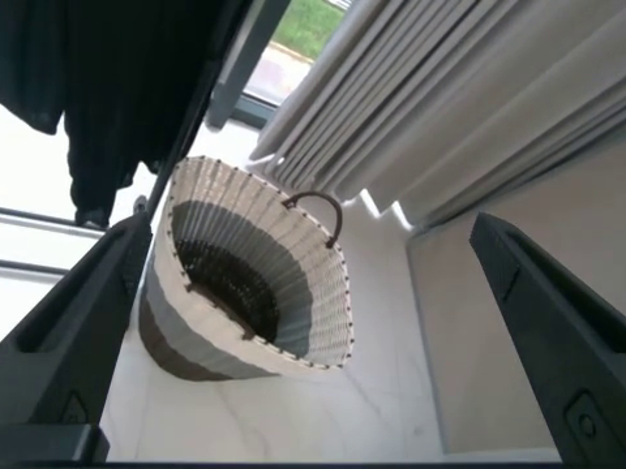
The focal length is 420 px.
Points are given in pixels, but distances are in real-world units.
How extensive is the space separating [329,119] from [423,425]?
1.083 m

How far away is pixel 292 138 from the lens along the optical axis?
144.3 centimetres

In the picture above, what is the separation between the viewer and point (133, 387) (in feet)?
3.459

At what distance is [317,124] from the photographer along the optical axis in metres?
1.396

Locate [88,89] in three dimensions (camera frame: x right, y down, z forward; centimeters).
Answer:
(-30.8, -19.9, 54.7)

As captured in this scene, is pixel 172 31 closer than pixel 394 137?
Yes

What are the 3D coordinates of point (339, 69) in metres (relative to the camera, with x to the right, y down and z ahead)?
(0.073, -0.480, 1.233)

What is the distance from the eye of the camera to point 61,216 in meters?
1.123

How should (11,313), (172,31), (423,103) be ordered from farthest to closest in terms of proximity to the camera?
1. (423,103)
2. (11,313)
3. (172,31)

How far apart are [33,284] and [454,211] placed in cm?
150.8

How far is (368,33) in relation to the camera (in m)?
1.135

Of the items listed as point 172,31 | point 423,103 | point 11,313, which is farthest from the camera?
point 423,103

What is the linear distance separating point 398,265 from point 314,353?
2.873 feet

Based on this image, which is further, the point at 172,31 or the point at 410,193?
the point at 410,193

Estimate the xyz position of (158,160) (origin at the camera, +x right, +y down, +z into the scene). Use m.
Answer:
(-0.323, -0.154, 0.850)

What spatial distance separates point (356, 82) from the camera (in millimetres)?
1263

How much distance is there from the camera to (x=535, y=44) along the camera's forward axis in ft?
4.345

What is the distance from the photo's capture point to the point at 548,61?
4.482ft

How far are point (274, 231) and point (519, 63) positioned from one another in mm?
956

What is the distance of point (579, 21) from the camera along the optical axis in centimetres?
127.5

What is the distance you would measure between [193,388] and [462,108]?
1.238 meters

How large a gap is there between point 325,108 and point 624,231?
95.8cm

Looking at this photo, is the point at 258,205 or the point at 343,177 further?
the point at 343,177
